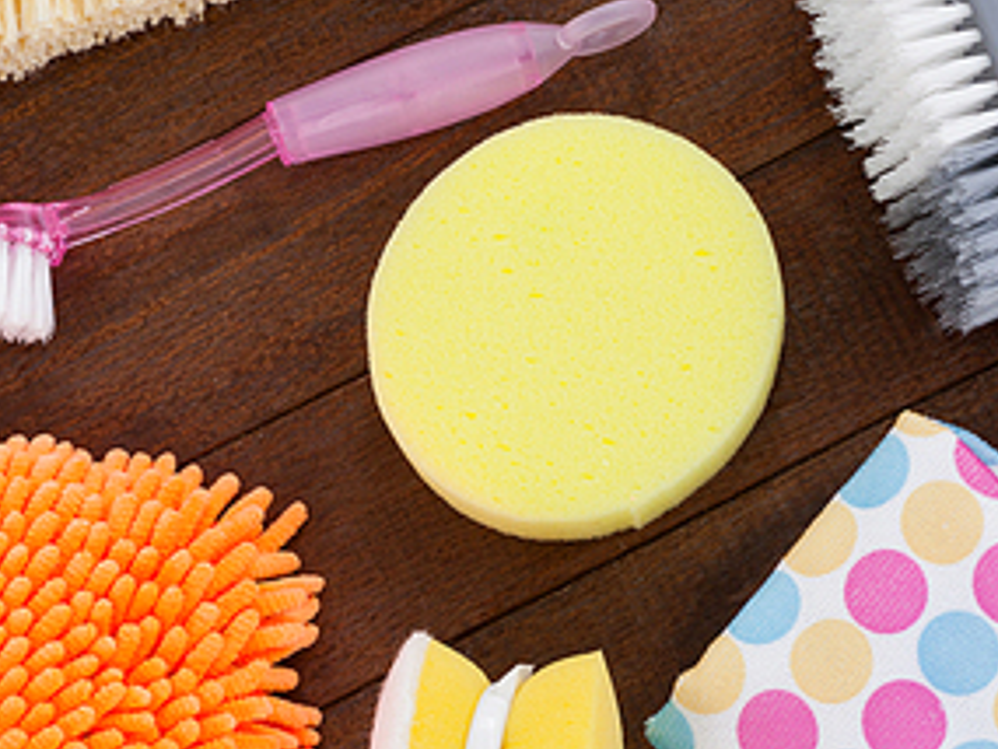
**Question:** What's the biggest dimension of the pink brush handle at (439, 82)? Roughly is fine.
**Answer:** Roughly 11 centimeters

**Question:** From the camera, how far is the pink scrub brush at (295, 131)? Roughly is fine.
**Answer:** Roughly 63 centimeters

**Question:** Tell me the distance from the camera to the pink brush handle at (439, 82). Roughly is fine.
**Answer:** Roughly 62 centimeters

**Question:** I'm about to grab the yellow round sponge at (576, 327). How wide is it? Roughly is fine.
**Answer:** Roughly 12 centimeters

